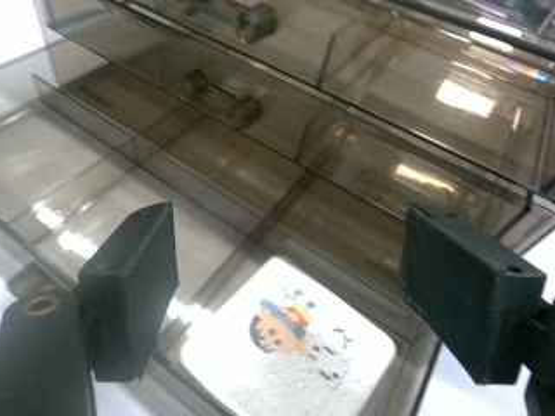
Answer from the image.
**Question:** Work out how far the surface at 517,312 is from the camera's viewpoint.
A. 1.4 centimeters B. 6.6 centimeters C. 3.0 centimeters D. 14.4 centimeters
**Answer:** B. 6.6 centimeters

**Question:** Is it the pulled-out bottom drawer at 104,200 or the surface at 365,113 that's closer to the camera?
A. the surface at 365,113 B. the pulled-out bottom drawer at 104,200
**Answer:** A. the surface at 365,113

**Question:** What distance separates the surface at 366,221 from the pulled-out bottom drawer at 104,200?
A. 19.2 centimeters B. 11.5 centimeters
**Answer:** B. 11.5 centimeters

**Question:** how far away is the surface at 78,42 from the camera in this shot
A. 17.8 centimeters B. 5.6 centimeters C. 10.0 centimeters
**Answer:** A. 17.8 centimeters

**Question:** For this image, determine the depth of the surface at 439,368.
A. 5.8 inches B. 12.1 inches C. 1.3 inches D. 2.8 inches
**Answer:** A. 5.8 inches

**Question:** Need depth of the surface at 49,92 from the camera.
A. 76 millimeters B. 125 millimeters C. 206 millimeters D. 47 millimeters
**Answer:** C. 206 millimeters

